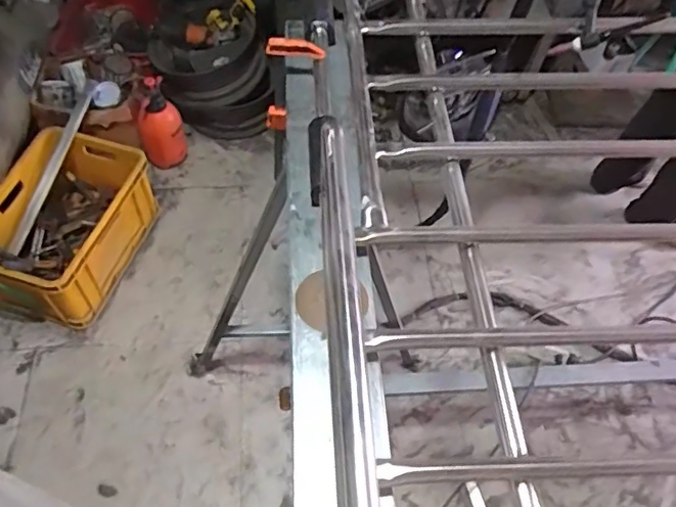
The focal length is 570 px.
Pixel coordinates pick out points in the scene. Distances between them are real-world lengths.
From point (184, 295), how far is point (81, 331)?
33.0 centimetres

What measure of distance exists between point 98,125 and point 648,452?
1.973 metres

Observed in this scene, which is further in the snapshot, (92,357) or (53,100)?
(53,100)

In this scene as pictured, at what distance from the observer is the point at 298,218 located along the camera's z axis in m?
0.747

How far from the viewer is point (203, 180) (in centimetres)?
211.1

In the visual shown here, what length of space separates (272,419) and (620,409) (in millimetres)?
1004

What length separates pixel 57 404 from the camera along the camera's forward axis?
159.0 centimetres

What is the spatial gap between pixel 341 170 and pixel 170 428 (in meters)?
1.227

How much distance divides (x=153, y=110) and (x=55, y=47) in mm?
536

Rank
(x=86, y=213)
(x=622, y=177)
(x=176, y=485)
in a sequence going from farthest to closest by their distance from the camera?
(x=622, y=177) → (x=86, y=213) → (x=176, y=485)

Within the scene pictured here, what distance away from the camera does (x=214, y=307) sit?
1759 millimetres

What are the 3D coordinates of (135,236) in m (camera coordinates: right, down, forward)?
(-0.652, -0.054, 1.807)

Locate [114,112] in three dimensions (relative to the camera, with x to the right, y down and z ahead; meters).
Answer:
(-0.740, -0.462, 1.873)

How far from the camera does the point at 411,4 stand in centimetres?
107.9

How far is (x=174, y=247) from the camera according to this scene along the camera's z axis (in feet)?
6.456

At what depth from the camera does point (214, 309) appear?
1757 millimetres

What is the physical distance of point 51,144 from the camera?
1.815 meters

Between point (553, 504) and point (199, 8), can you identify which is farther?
point (199, 8)

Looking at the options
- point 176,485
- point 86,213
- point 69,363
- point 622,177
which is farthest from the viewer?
point 622,177

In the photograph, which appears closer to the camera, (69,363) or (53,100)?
(69,363)

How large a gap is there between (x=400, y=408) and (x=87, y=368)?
924 mm

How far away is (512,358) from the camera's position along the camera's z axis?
1.738 m

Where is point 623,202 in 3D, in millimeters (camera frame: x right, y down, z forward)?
(1031, -181, 2135)
